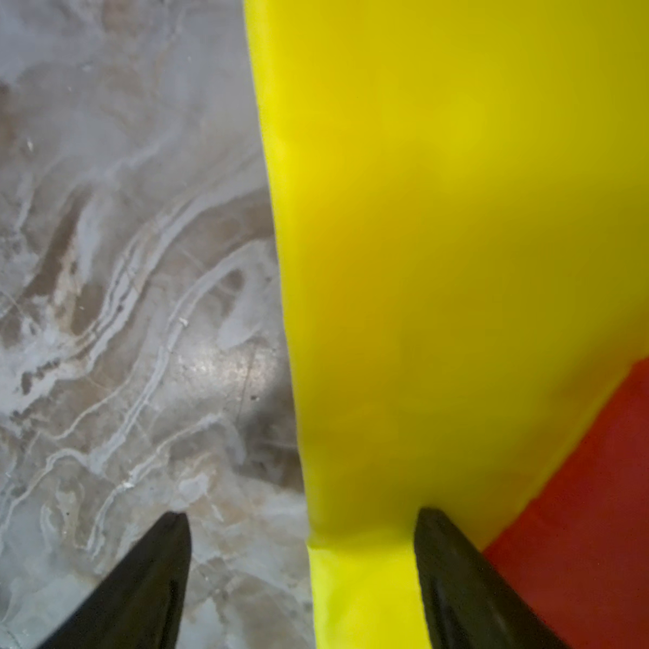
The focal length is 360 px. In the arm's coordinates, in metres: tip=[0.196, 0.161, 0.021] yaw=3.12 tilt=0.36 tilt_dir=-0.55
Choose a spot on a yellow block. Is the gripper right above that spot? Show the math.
Yellow block: pixel (551, 174)
Where the gripper would land: (316, 507)
Offset right in the picture ≈ 0.044 m
Offset up in the picture ≈ 0.081 m
Picture right, in the arm's axes = (cos(yaw), sin(yaw)) = (cos(3.12), sin(3.12)) = (-1.000, 0.022)
Picture up, in the arm's axes = (-sin(yaw), cos(yaw)) = (-0.022, -1.000)
Move = offset right · picture right + offset up · picture up = 0.044 · (-1.000, 0.022) + 0.081 · (-0.022, -1.000) = (-0.046, -0.080) m
Target = tip + move = (0.196, 0.161) + (-0.046, -0.080) = (0.150, 0.081) m
Length of the move = √((-0.046)² + (-0.080)²) = 0.092 m
Lined up (within 0.02 m)? 0.092 ≥ 0.02, so no
